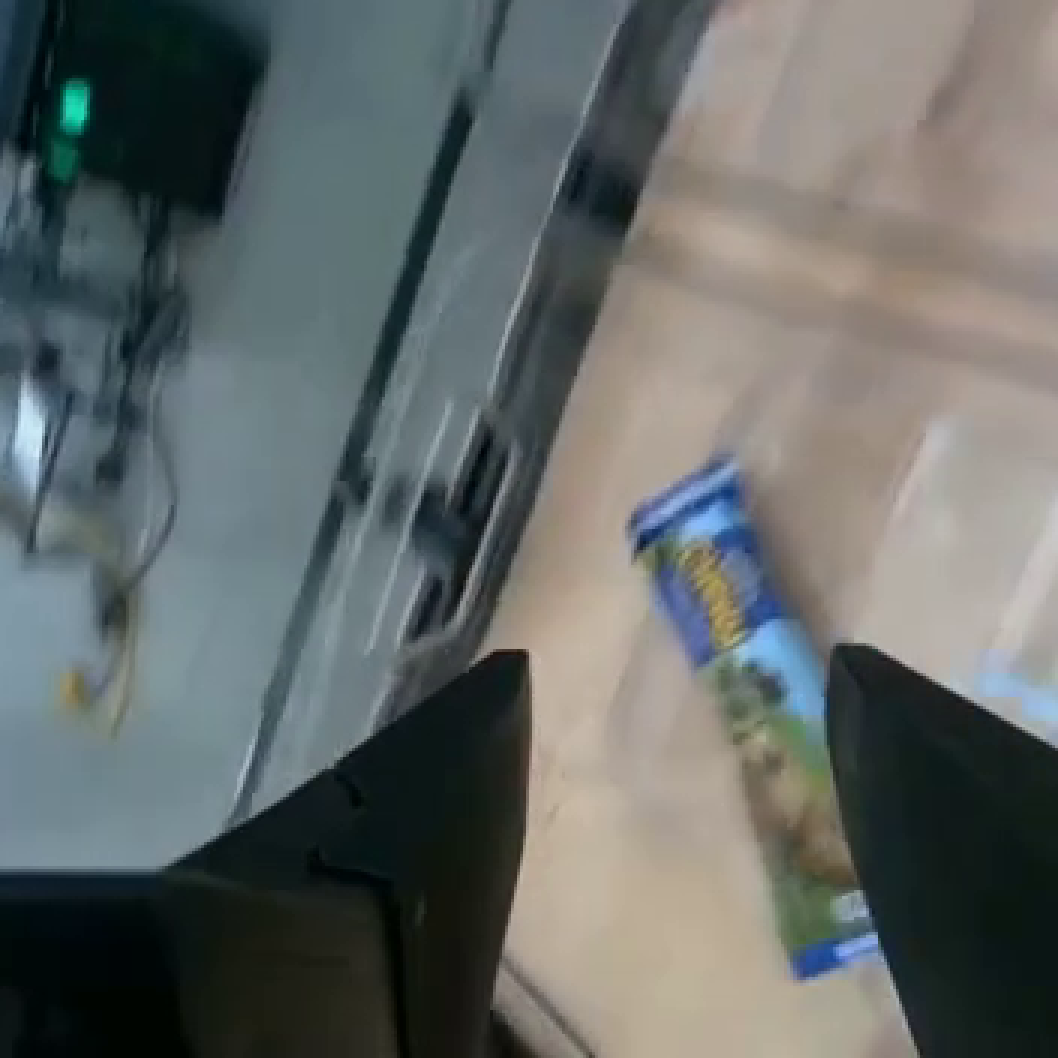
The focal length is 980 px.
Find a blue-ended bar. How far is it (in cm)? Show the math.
Location: (755, 707)
Endpoints: (679, 484), (861, 958)
Size in the image = sqrt((861 - 679)**2 + (958 - 484)**2) = 508 px
True size ~ 13.9 cm
Depth = focal length * true size / size in the image = 980 * 13.9 / 508 = 26.8 cm
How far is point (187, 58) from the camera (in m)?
2.429
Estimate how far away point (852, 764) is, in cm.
9.6
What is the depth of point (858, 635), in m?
0.262
